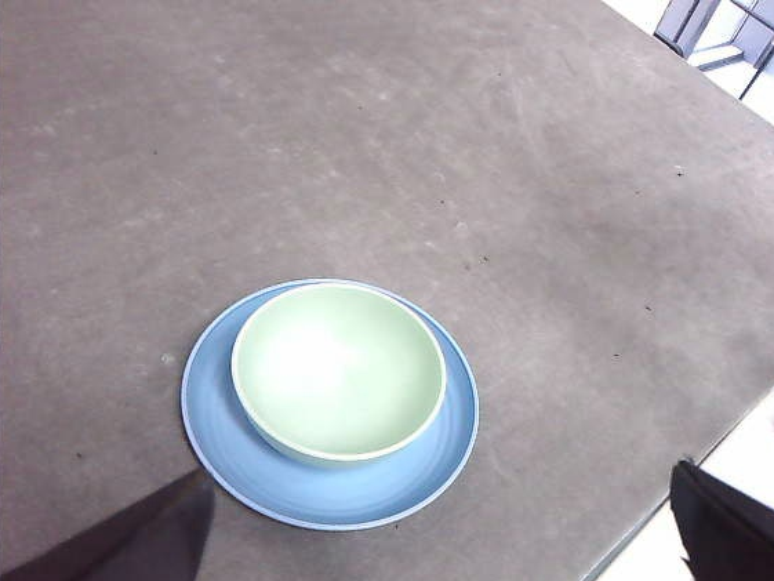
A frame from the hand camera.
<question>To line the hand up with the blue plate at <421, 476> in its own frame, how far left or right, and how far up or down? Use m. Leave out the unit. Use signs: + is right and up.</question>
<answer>[-0.017, -0.167]</answer>
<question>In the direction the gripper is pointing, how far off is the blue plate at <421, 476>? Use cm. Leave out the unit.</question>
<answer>25.5</answer>
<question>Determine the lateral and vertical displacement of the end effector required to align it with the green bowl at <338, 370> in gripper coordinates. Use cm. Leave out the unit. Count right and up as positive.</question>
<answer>[-7.8, -11.4]</answer>
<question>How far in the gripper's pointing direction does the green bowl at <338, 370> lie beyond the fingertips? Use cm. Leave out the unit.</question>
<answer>31.0</answer>
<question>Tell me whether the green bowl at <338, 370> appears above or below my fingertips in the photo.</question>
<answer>above</answer>
